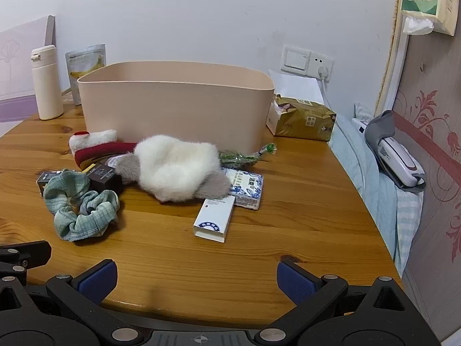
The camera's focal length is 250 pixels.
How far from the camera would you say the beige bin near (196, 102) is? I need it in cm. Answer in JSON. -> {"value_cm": 29.7}
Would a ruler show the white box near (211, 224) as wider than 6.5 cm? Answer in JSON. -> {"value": false}
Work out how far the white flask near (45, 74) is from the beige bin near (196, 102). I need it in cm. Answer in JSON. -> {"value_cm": 39.3}
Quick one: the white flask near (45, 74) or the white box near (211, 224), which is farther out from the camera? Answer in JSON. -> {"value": "white flask"}
